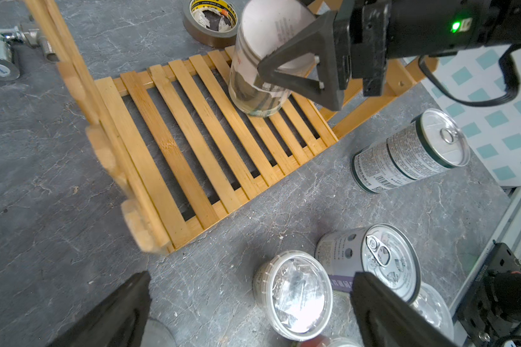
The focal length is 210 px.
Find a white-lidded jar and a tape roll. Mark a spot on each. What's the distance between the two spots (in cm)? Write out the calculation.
White-lidded jar: at (290, 281), depth ≈ 19.9 cm
Tape roll: at (211, 21), depth ≈ 36.0 cm
Offset across the image ≈ 35.0 cm
Depth offset = 36.0 - 19.9 = 16.1 cm
Total distance = √(offset across the image² + depth offset²) = √(35.0² + 16.1²) = 38.5 cm
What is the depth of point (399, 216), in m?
0.35
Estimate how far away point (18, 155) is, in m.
0.22
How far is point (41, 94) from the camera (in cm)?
24.5
